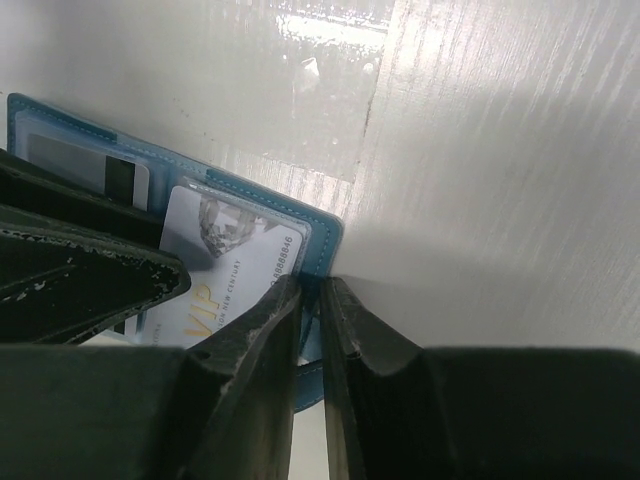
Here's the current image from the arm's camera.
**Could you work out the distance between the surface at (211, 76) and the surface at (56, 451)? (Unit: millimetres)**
About 140 mm, straight-line.

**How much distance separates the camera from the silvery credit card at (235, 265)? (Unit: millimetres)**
It's roughly 158 mm from the lens.

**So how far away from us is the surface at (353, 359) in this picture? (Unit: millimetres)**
Maybe 72 mm.

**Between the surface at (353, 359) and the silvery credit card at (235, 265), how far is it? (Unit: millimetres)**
approx 95 mm

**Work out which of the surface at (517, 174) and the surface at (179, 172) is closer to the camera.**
The surface at (517, 174) is closest.

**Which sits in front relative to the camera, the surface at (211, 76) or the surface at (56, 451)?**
The surface at (56, 451) is the nearer one.

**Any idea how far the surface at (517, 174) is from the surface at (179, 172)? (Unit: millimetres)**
About 122 mm apart.

